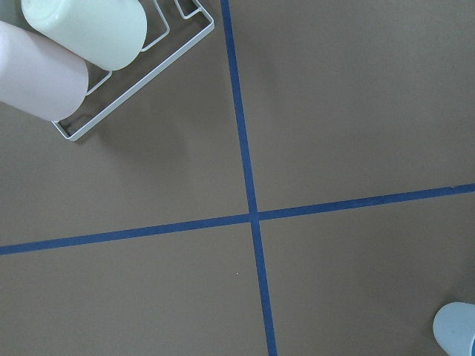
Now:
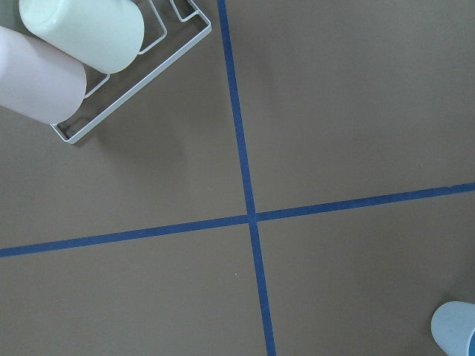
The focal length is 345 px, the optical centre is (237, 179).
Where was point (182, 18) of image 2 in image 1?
[185, 16]
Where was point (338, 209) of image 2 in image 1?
[341, 209]
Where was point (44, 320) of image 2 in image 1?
[44, 318]
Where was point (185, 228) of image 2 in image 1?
[187, 227]
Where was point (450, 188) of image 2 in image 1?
[453, 188]
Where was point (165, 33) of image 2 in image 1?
[167, 30]
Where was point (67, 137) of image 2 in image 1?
[68, 134]
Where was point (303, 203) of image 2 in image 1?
[305, 202]
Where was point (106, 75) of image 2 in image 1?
[108, 72]
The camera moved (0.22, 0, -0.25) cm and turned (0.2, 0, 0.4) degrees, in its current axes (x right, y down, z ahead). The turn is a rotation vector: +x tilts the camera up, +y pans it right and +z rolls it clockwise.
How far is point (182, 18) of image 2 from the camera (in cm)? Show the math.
Match in image 1: (185, 16)
Lens distortion: small
With the camera's turn undone = (185, 16) rotated by (-0.2, 0, -0.4) degrees = (184, 18)
Shift in x = 184 - 182 = 2 px, too small to triangulate
Estimated depth ≈ 42.7 cm
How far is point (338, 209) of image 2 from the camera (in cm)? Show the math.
Match in image 1: (341, 209)
Lens distortion: small
With the camera's turn undone = (341, 209) rotated by (-0.2, 0, -0.4) degrees = (341, 209)
Shift in x = 341 - 338 = 3 px, too small to triangulate
Estimated depth ≈ 40.7 cm
